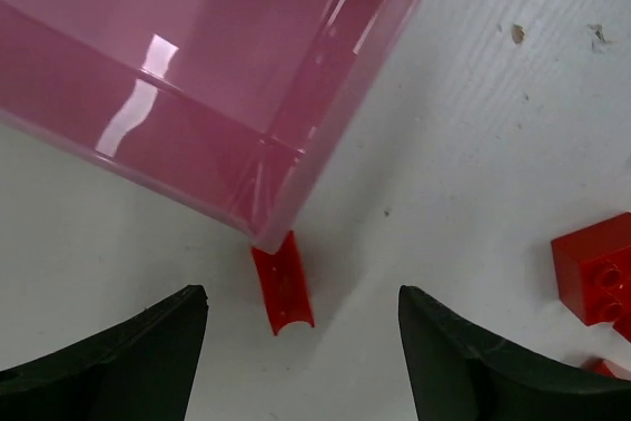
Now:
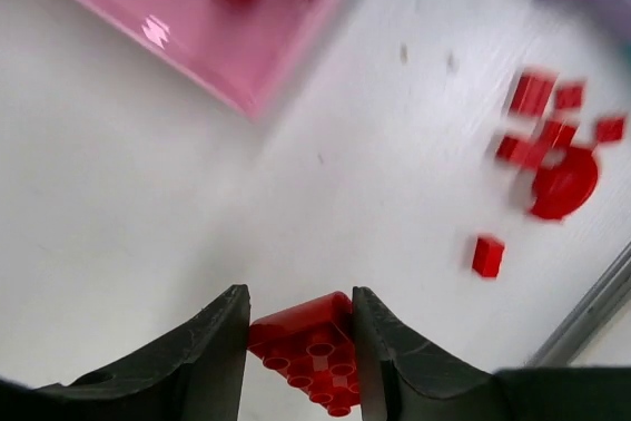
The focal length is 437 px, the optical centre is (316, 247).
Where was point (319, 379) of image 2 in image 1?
moved
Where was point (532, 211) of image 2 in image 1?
out of view
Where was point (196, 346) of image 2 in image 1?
on the gripper
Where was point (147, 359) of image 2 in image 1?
on the gripper
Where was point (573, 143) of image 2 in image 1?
out of view
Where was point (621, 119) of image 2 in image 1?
out of view
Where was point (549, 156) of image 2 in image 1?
out of view
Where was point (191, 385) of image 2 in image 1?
on the gripper
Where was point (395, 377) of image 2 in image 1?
on the gripper
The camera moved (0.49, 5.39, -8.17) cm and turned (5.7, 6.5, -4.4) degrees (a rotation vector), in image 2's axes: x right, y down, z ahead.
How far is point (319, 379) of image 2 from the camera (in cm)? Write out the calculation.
Same point in image 1: it moved, so can't triangulate
Estimated depth ≈ 15.8 cm
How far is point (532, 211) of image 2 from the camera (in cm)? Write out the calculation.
Same point in image 1: out of view, so can't triangulate
Estimated depth ≈ 27.2 cm
